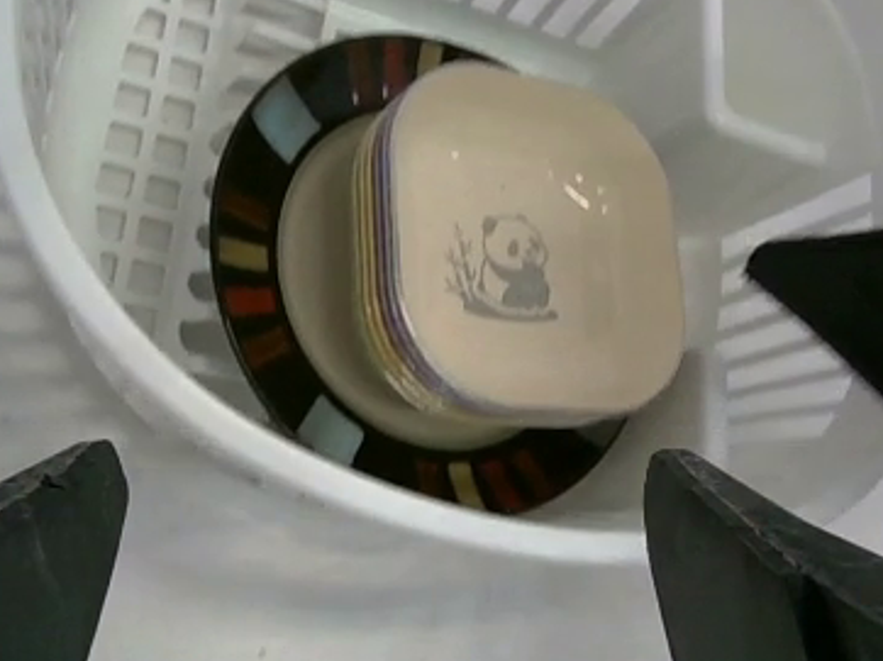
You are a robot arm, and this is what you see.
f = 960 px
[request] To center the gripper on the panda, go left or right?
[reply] right
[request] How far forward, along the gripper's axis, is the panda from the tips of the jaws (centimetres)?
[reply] approximately 21.2 centimeters
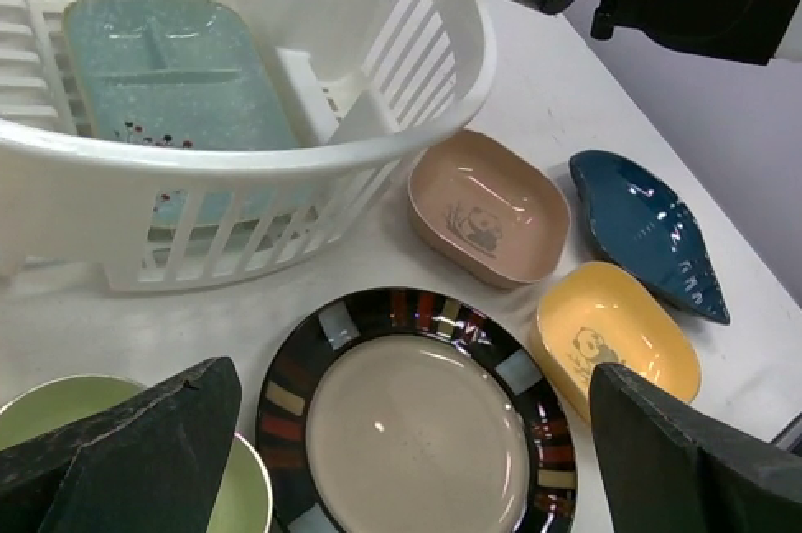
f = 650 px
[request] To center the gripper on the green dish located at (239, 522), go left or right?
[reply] left
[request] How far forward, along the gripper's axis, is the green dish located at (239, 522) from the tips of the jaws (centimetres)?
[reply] approximately 4.7 centimeters
